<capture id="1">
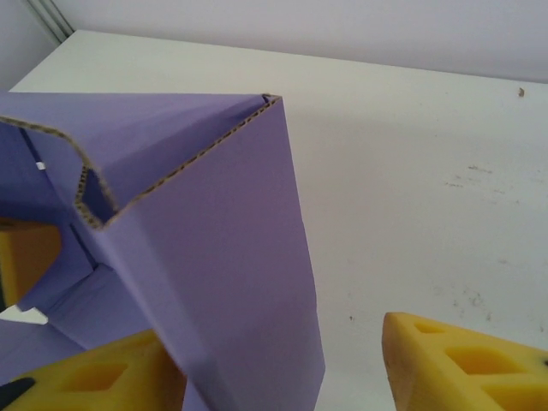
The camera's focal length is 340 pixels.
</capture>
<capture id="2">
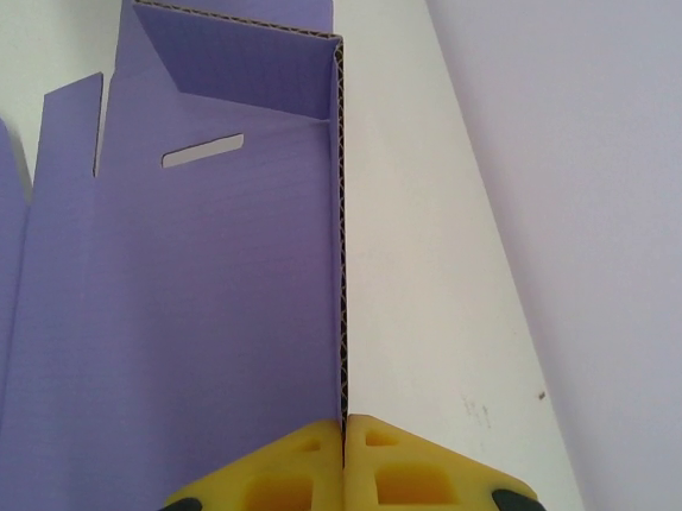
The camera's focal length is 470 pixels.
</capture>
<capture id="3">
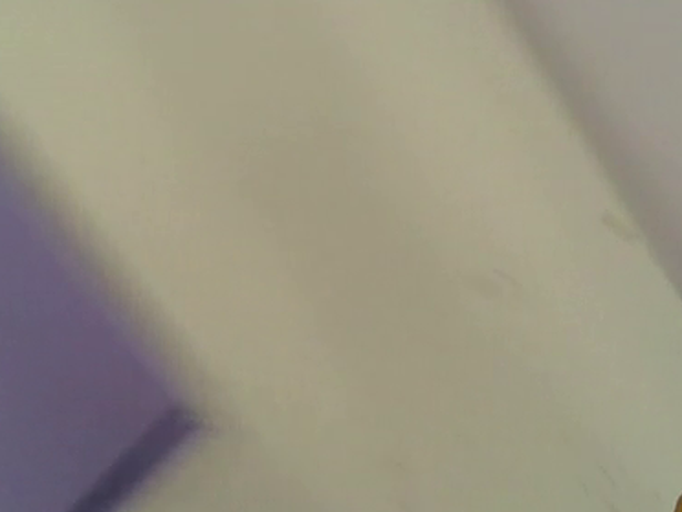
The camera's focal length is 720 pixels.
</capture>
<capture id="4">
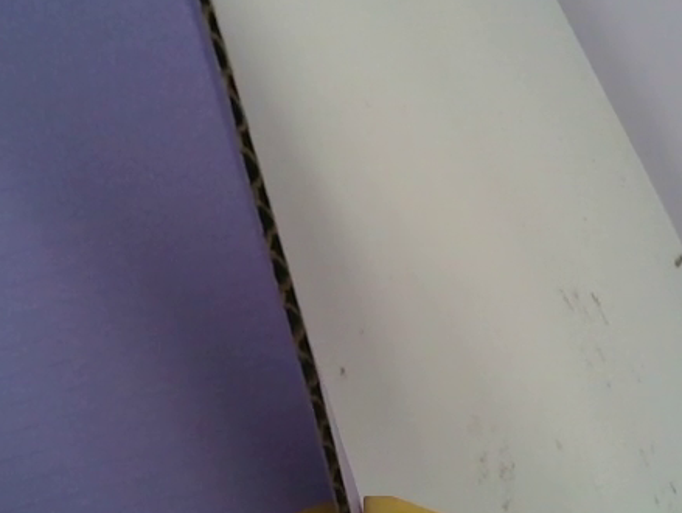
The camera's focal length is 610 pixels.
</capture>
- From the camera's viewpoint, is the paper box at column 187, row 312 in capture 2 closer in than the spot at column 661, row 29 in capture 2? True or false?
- true
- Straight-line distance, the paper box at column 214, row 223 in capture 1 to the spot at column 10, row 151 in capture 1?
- 14.7 cm
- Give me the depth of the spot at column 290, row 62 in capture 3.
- 36.8 cm
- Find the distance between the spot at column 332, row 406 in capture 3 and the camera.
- 32.2 cm
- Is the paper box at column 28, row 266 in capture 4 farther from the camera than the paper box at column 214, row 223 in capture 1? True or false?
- true
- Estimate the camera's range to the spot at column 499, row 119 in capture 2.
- 51.2 cm
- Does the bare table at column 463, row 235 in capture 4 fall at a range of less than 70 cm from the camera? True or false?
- true
